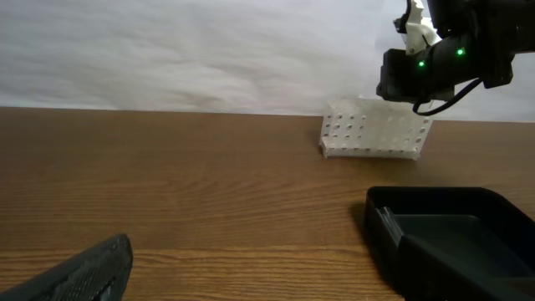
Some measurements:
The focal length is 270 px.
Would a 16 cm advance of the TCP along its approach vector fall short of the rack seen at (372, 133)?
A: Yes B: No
A: Yes
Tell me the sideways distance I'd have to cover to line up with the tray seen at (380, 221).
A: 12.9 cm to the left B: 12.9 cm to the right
B: 12.9 cm to the right
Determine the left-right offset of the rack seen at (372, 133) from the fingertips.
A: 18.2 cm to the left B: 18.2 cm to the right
B: 18.2 cm to the right
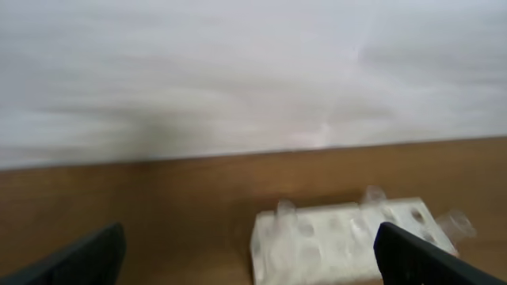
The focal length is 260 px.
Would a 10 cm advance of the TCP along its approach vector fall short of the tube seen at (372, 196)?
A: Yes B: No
A: Yes
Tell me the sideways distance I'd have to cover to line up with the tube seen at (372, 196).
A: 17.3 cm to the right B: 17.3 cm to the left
A: 17.3 cm to the right
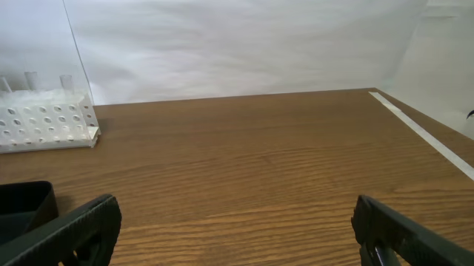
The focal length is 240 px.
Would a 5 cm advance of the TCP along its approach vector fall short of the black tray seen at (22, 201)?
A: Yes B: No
A: Yes
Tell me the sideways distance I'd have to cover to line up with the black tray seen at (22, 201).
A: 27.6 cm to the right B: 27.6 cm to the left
B: 27.6 cm to the left
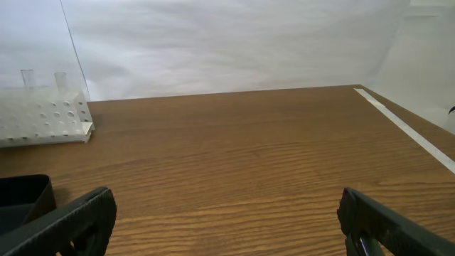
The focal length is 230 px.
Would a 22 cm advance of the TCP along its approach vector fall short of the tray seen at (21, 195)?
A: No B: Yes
A: No
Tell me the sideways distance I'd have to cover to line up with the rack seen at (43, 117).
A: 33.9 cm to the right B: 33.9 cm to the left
B: 33.9 cm to the left
